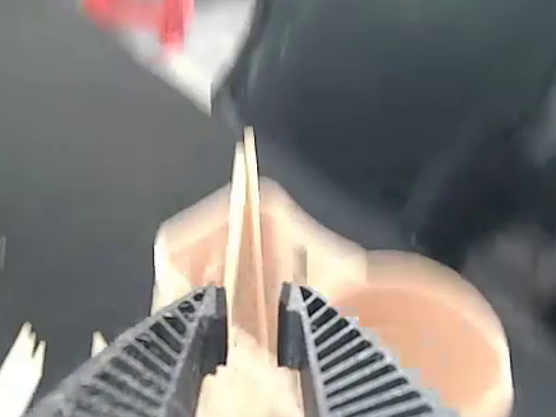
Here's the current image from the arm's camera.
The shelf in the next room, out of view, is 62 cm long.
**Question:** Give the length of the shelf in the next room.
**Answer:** 62 cm

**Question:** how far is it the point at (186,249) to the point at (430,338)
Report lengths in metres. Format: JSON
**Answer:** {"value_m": 0.116}

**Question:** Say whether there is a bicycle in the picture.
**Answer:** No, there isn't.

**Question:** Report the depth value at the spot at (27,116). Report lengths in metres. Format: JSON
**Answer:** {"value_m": 0.465}

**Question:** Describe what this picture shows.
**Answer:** A blurry close view shows two ridged gripper fingers near thin, pale pointed sticks and a light peach-coloured container with rounded sections, against a dark background.

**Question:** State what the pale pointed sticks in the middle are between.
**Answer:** They are between the two ridged gripper fingers.

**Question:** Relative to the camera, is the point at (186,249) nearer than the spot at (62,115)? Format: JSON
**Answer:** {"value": true}

